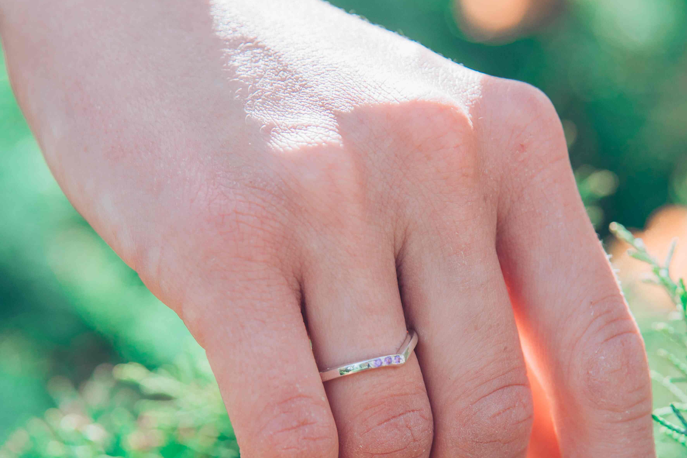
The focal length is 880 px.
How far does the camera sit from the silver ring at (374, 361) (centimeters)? 15.1 centimeters
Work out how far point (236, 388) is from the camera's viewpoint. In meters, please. 0.147 meters
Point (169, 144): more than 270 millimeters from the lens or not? no
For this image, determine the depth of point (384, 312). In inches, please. 6.0 inches
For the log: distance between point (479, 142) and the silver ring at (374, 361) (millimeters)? 45 millimeters
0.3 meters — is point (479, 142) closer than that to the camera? yes
